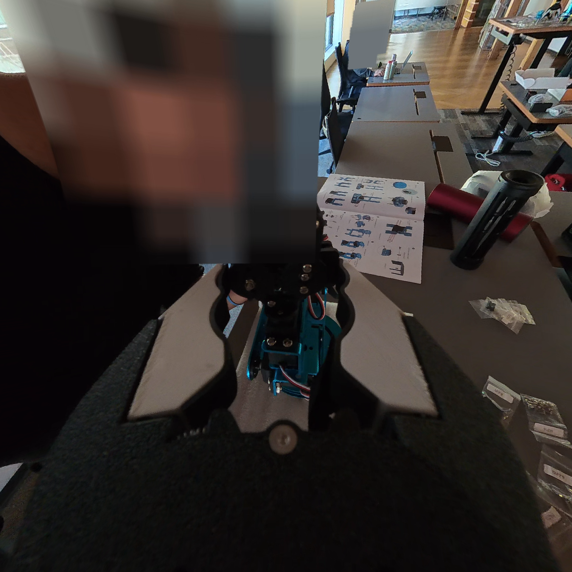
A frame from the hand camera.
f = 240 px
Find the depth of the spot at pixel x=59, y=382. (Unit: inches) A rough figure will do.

about 7 in

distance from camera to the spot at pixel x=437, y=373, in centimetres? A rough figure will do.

about 7 cm

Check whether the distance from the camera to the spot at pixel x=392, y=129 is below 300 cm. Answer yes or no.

yes

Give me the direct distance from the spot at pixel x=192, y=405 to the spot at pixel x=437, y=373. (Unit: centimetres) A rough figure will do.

about 7 cm

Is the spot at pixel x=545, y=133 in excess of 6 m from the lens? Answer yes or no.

no

